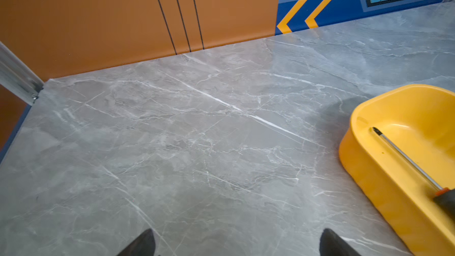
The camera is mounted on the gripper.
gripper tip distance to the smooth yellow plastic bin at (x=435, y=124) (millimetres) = 325
